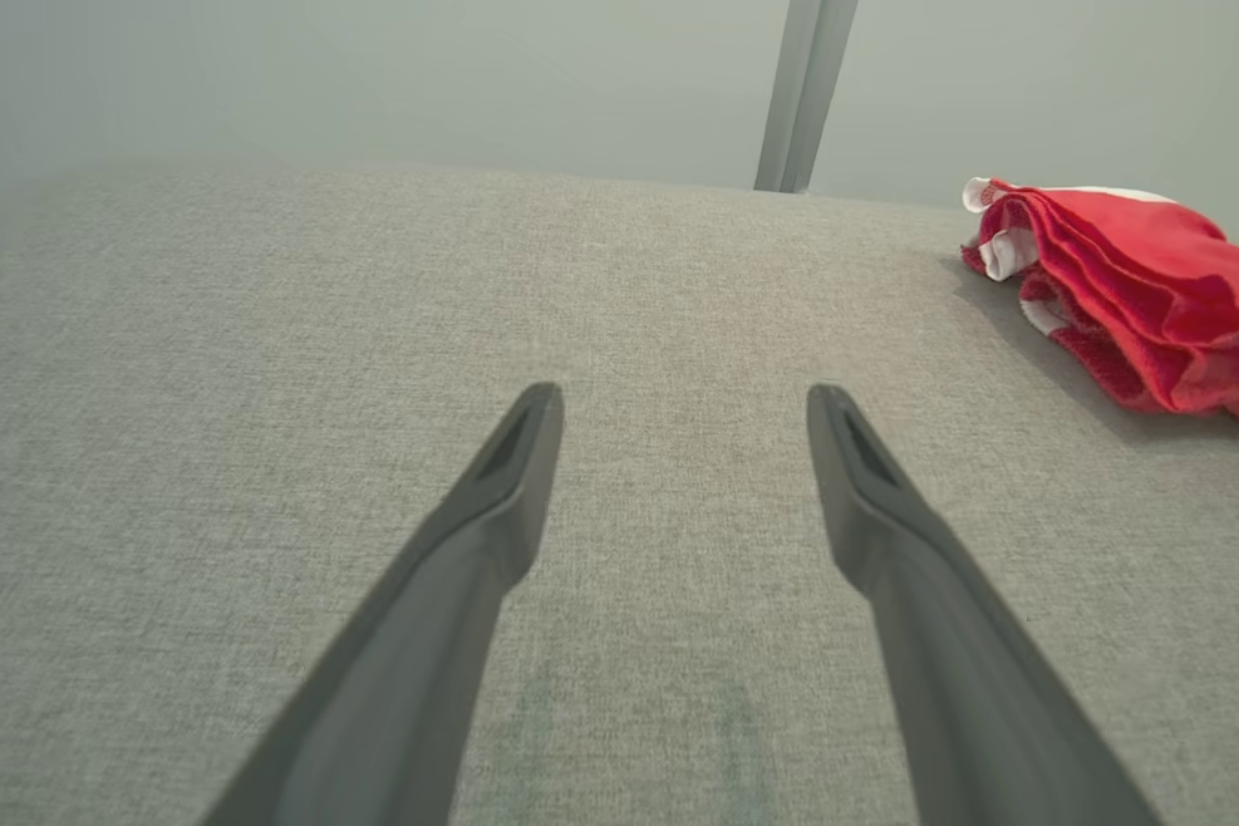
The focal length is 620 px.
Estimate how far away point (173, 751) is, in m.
0.13
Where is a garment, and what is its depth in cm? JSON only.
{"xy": [1201, 315], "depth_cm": 20.9}
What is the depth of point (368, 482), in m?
0.18
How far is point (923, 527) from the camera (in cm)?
8.0
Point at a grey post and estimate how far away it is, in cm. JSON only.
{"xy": [810, 64], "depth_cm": 62.3}
